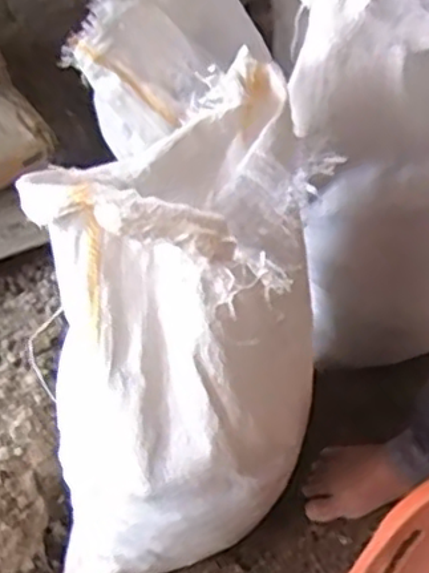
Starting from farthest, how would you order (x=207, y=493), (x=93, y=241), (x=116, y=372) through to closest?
(x=207, y=493)
(x=116, y=372)
(x=93, y=241)

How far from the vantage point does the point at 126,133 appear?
39.93 inches

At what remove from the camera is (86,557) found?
33.36 inches

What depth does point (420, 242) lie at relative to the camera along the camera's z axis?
938 mm

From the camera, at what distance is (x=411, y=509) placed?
863 mm

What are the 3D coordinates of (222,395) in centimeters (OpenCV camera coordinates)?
(0.7, 9.8, 68.4)

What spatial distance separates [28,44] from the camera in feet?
4.83

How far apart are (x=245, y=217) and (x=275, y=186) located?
0.04m

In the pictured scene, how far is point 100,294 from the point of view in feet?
2.08

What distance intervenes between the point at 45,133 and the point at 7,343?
0.33 m

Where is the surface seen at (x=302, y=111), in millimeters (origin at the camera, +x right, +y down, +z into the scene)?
(87, -175, 786)

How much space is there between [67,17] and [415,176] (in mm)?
851

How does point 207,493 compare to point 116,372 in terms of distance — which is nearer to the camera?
point 116,372

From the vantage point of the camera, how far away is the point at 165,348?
0.68 meters

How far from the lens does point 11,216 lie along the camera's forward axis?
1.17 metres

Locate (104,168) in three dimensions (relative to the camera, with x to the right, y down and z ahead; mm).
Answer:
(-97, -103, 675)

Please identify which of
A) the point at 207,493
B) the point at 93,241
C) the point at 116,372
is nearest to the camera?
the point at 93,241

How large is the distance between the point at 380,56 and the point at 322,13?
0.10m

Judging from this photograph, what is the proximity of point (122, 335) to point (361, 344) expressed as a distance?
0.48 meters

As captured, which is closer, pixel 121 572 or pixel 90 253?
pixel 90 253

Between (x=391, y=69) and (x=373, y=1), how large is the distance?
0.12 m

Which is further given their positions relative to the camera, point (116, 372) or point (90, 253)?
point (116, 372)

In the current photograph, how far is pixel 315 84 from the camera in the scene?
773mm
